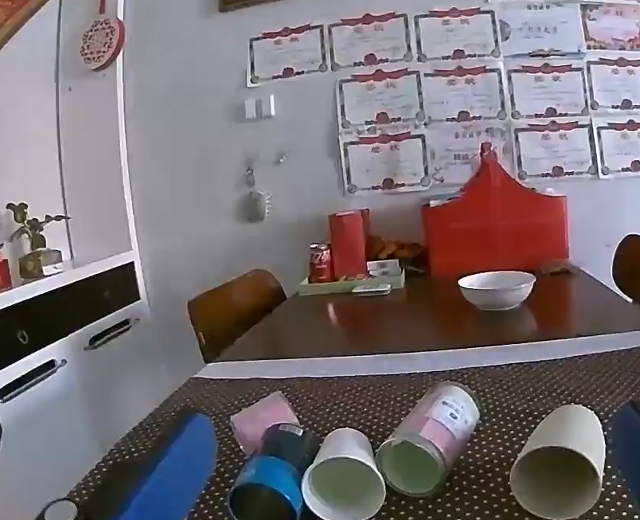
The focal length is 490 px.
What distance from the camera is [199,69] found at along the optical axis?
5.425 ft

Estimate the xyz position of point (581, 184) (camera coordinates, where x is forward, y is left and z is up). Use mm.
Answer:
(1417, -837, 253)

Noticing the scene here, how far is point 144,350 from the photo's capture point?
1.797 meters

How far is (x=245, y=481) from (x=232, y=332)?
2.634ft

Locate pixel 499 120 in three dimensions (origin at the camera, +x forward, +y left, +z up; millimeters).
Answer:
(1449, -559, 451)

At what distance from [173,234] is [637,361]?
5.160 ft

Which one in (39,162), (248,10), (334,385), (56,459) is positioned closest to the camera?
(334,385)

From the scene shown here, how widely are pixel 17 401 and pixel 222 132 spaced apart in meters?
1.100

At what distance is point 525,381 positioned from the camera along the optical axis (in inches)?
24.60

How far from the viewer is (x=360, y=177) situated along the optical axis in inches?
62.39

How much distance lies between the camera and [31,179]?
65.69 inches

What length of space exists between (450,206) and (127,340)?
122.7 cm

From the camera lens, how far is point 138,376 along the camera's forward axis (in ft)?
5.700

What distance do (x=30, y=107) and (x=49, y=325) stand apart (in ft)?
2.995

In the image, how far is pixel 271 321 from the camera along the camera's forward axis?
45.37 inches

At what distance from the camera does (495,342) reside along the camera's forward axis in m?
0.796

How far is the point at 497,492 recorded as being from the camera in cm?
40.7

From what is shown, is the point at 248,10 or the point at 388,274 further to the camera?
the point at 248,10

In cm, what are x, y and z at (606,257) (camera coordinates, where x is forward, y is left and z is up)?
(143.3, -94.2, 1.2)

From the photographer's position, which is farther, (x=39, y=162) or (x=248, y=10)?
(x=39, y=162)

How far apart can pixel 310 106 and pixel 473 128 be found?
0.537 m

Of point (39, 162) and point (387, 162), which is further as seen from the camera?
point (39, 162)

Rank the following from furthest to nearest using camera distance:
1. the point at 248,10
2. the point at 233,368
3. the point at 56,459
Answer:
1. the point at 248,10
2. the point at 56,459
3. the point at 233,368
